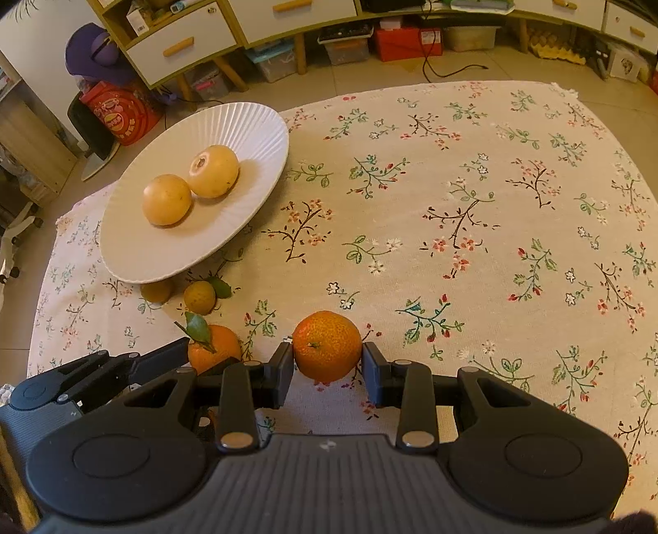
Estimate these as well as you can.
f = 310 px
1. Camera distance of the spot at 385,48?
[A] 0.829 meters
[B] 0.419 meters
[A]
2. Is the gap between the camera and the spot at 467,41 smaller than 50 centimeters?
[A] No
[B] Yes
[A]
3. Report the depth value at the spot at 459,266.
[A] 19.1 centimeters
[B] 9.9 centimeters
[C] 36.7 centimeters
[A]
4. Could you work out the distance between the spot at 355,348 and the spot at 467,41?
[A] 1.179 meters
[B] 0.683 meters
[A]
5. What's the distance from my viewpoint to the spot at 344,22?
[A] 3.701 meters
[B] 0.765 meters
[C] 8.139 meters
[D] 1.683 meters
[B]
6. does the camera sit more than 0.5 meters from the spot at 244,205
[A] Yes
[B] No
[B]
